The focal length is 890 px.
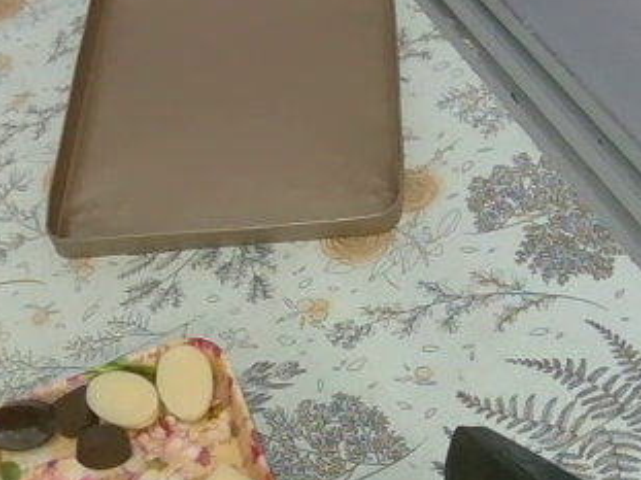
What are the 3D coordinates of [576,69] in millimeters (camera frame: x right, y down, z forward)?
(154, -103, 584)

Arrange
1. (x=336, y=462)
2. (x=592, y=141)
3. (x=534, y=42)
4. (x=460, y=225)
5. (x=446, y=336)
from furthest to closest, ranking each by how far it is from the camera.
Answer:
(x=534, y=42), (x=592, y=141), (x=460, y=225), (x=446, y=336), (x=336, y=462)

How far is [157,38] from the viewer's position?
24.06 inches

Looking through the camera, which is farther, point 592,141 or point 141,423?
point 592,141

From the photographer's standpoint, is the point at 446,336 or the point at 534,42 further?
the point at 534,42

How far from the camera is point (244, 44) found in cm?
59.4

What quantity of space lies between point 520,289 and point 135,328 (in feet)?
0.652

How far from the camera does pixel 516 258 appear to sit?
1.536 feet

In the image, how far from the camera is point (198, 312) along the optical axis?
47.1 centimetres

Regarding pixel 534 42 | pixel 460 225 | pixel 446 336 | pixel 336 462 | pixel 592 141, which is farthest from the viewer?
pixel 534 42

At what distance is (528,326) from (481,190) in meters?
0.089

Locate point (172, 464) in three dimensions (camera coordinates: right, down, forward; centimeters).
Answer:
(-7.1, 10.7, 41.1)

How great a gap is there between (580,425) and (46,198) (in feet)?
1.076

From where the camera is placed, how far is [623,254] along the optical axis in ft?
1.516

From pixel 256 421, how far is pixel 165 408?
1.78 inches

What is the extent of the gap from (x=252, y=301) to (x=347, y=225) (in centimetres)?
6.4

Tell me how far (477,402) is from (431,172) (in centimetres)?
14.4

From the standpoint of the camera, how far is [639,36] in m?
0.519

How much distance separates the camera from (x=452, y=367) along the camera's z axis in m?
0.434

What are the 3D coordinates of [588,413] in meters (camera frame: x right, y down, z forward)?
(0.119, 0.079, 0.412)

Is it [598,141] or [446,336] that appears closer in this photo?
[446,336]

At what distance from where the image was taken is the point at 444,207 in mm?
494

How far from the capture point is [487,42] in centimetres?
60.3
